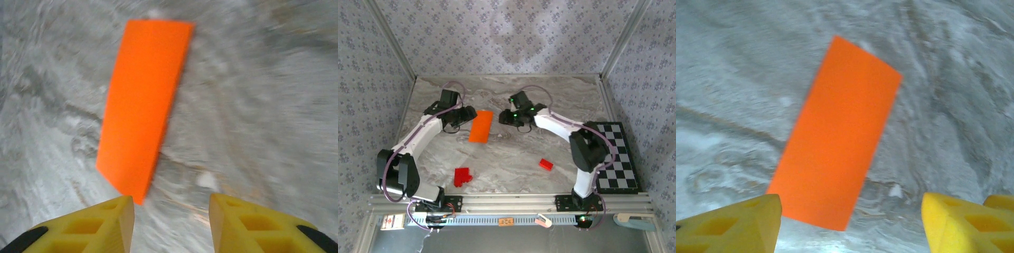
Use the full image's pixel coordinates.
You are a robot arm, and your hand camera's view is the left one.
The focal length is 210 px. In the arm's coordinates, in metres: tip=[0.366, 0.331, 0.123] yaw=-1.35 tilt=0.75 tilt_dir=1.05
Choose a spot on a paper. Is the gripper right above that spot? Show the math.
Paper: at (142, 105)
Going straight down, the gripper lands at: (239, 170)
Gap right in the picture ≈ -0.103 m
Gap up in the picture ≈ 0.065 m
Picture right, in the arm's axes = (cos(yaw), sin(yaw)) = (cos(-1.35), sin(-1.35)) = (0.219, -0.976)
Picture up, in the arm's axes = (-sin(yaw), cos(yaw)) = (0.976, 0.219)
Move = gap right × picture right + gap up × picture up = -0.103 × (0.219, -0.976) + 0.065 × (0.976, 0.219) = (0.041, 0.115) m
New position = tip + move = (0.366, 0.331) + (0.041, 0.115) = (0.407, 0.446) m
Length of the move = √(0.041² + 0.115²) = 0.122 m
Lined up (within 0.02 m)? 0.122 ≥ 0.02, so no
